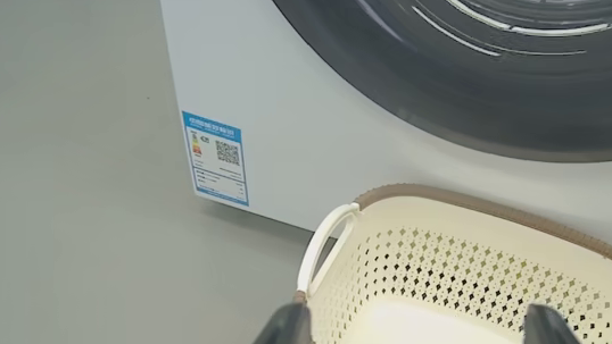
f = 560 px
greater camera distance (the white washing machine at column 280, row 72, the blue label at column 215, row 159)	The blue label.
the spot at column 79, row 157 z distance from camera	0.783 m.
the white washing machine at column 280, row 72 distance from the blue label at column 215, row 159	0.154 m.
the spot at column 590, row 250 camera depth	0.464 m.
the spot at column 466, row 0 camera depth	0.409 m.
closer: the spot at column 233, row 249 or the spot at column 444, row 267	The spot at column 444, row 267.
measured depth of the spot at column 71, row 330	0.573 m.
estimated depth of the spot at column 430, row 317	0.565 m.
